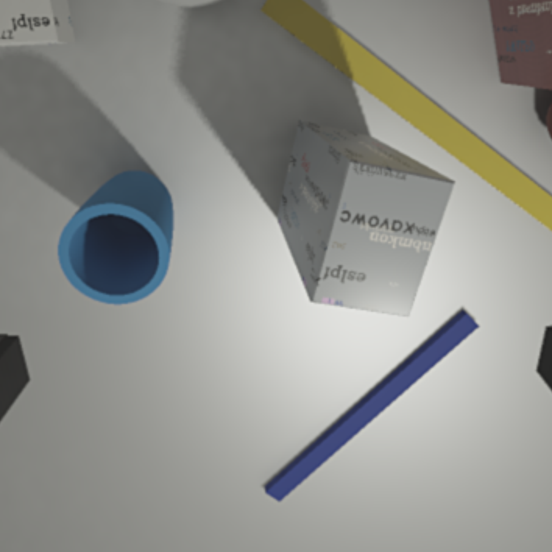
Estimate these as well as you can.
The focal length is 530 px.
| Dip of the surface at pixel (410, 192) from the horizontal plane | 0° |
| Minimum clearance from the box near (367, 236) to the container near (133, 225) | 5.6 cm |
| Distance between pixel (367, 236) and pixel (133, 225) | 15.0 cm |
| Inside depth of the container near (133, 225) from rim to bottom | 7.4 cm |
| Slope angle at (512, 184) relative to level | 1° |
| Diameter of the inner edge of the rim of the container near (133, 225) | 3.7 cm |
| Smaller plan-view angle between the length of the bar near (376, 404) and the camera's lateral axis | 46° |
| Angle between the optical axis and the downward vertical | 24° |
